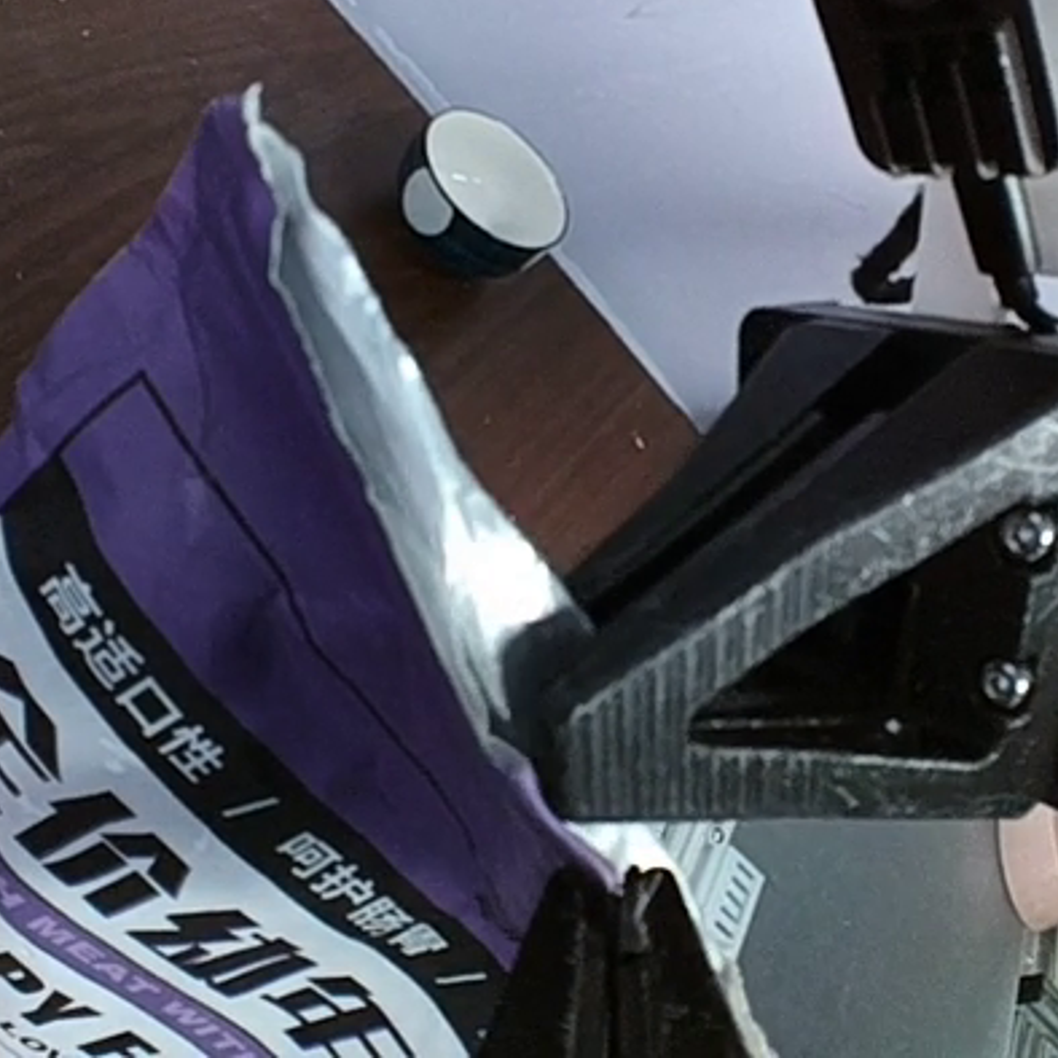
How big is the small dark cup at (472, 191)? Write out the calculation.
True span ≈ 10.4 cm
Endpoints: (419, 138), (538, 258)
Apparent span = √((538 − 419)² + (258 − 138)²) = 169 px
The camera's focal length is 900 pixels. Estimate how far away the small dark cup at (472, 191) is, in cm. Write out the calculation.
Distance from the camera = focal length × true span / apparent span = 900 × 10.4 / 169 = 55.4 cm
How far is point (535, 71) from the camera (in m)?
0.655
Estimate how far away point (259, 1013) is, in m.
0.150
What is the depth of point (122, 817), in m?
0.138
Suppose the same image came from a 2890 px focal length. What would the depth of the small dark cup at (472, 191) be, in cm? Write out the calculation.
Distance from the camera = focal length × true span / apparent span = 2890 × 10.4 / 169 = 177.8 cm
